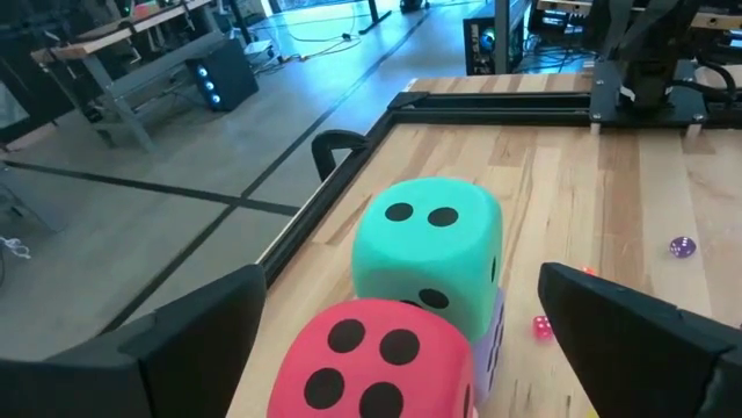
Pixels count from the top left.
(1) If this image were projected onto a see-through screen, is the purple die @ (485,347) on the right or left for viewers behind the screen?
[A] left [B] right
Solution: A
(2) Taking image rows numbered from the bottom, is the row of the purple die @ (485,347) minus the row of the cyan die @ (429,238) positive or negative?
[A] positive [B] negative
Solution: B
